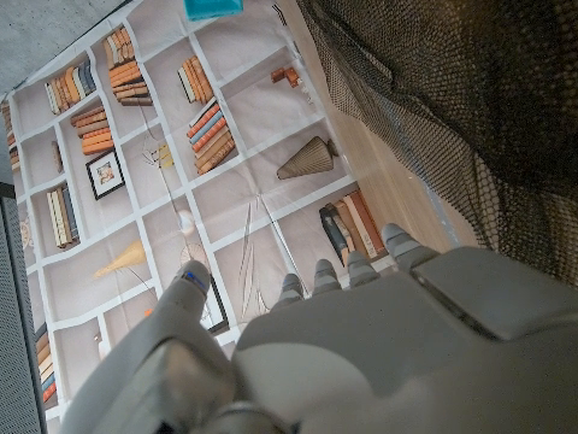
### I need to know if pixel column 29, row 267 is closer than 37 centimetres to the camera.
(1) No (2) Yes
1

### Calculate the distance from pixel column 318, row 223 to pixel column 29, row 267.
(1) 151.1 centimetres (2) 106.6 centimetres (3) 75.3 centimetres (4) 214.0 centimetres
3

### how far is pixel column 277, row 171 from pixel column 13, row 151 in real life
(1) 49.7 centimetres (2) 80.4 centimetres
2

### Work out how far pixel column 15, row 223 is from pixel column 102, row 227.
(1) 328.2 centimetres (2) 114.2 centimetres (3) 193.6 centimetres (4) 67.3 centimetres
2

### What's the camera's distance to pixel column 15, row 223?
(1) 125.4 centimetres (2) 247.5 centimetres
1

### Say the depth of pixel column 277, row 171.
(1) 58.8 centimetres (2) 36.1 centimetres
1

